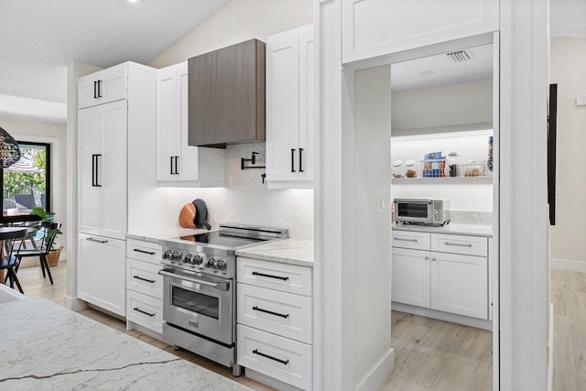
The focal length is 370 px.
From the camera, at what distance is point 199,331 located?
270cm

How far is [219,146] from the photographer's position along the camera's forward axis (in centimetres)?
335

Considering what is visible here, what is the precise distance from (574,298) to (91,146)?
199 inches

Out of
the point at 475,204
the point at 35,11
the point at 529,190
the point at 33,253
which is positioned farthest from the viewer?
the point at 33,253

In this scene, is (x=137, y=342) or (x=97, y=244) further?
(x=97, y=244)

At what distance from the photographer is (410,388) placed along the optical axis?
2.43m

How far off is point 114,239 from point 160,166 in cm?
81

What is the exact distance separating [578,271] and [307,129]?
146 inches

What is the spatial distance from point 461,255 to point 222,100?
2542mm

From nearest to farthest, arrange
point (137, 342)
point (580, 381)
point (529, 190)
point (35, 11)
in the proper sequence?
point (137, 342)
point (529, 190)
point (580, 381)
point (35, 11)

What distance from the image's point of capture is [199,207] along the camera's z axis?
12.2ft

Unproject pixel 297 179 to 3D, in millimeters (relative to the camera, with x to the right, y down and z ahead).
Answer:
(29, -116, 2580)

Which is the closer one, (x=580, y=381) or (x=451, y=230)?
(x=580, y=381)

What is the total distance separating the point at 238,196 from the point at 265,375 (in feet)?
5.27

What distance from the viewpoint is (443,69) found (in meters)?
3.77

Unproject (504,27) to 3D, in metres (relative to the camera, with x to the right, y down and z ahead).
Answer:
(0.89, -0.70, 1.53)

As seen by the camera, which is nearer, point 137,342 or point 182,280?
point 137,342

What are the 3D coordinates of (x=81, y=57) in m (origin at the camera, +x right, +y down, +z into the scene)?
(-2.15, -1.41, 3.74)

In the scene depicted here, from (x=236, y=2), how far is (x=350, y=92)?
1.96 m

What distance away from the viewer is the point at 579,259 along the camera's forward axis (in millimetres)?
4047

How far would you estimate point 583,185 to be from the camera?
3.81m

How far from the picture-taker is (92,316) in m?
3.70

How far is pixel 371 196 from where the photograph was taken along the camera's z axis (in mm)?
2408
